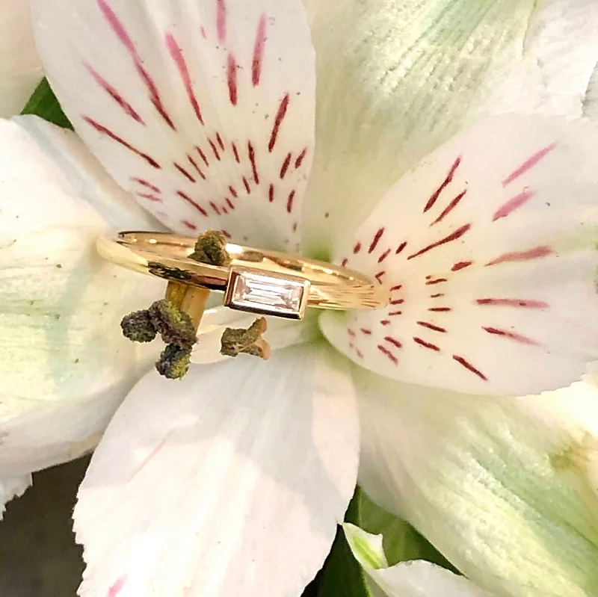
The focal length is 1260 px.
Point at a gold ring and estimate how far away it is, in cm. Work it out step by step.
Location: (247, 274)
Edges: (97, 247), (386, 301)
Apparent size = √((386 - 97)² + (301 - 247)²) = 294 px
True size ≈ 1.9 cm
Depth = focal length · true size / apparent size = 1260 · 1.9 / 294 = 8.1 cm
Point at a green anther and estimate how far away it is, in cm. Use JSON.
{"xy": [246, 341], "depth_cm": 8.6}
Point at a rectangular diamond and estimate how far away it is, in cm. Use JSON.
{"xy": [266, 293], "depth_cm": 8.1}
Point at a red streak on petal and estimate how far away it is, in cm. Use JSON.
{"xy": [183, 73], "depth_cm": 7.9}
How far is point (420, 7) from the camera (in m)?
0.082
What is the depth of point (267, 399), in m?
0.089
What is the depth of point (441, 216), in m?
0.080
